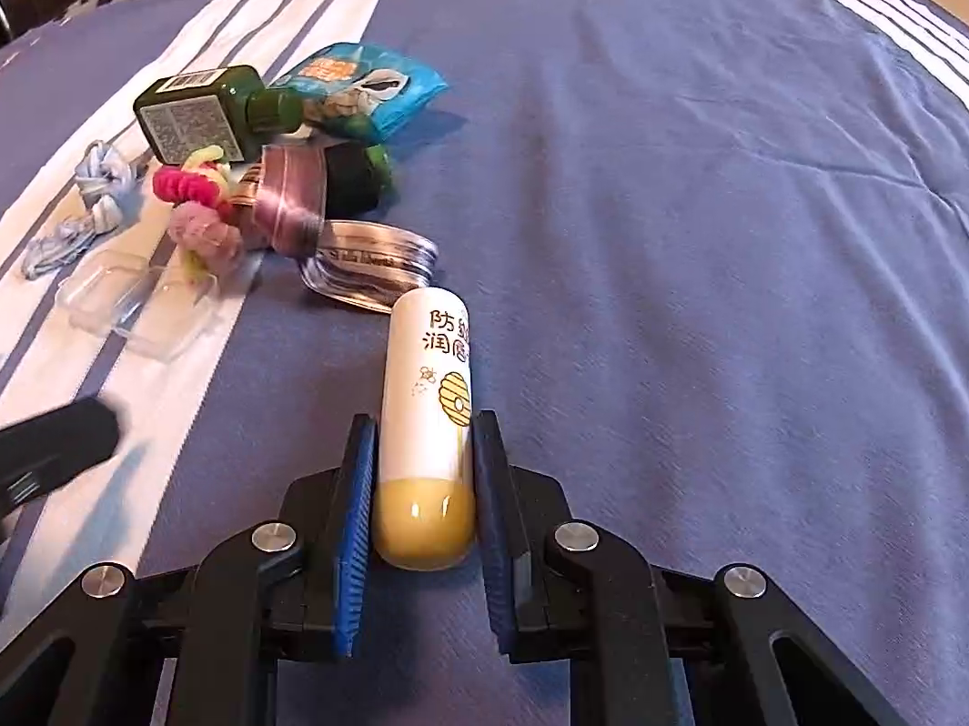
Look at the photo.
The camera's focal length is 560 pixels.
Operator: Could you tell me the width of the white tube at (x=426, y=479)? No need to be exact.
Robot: 0.02 meters
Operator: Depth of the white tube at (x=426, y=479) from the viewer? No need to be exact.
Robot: 0.10 meters
